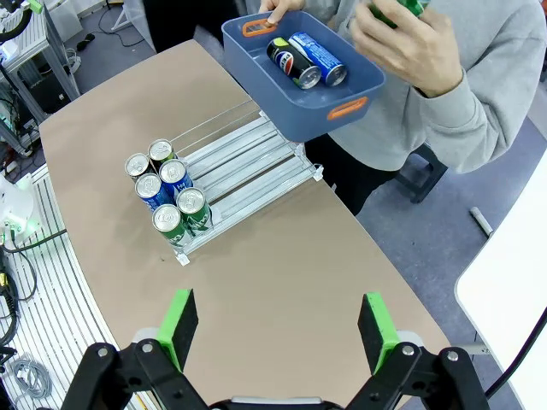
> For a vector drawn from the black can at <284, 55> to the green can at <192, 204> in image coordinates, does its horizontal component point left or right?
left
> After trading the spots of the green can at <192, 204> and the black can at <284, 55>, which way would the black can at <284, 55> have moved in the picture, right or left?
left
